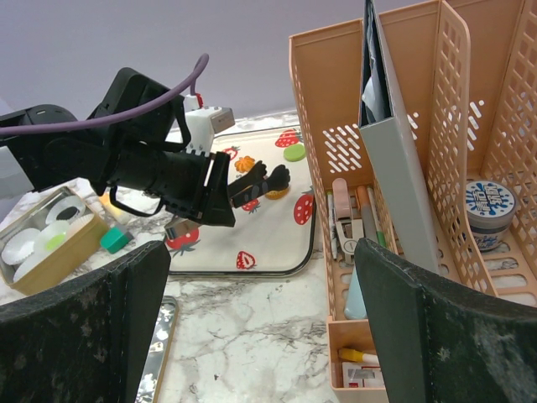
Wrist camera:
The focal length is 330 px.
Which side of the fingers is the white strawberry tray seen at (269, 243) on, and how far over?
Right by 0.5 cm.
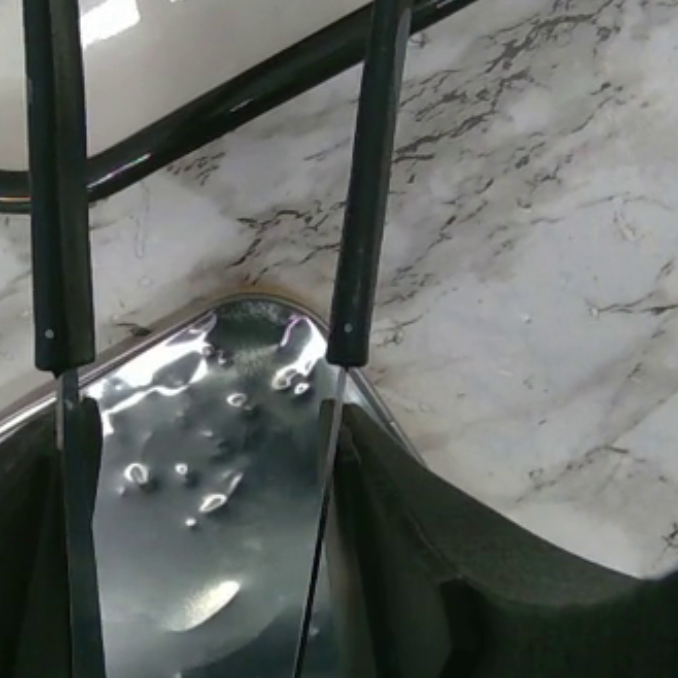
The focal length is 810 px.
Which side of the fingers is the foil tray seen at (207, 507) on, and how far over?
Left by 0.3 cm.
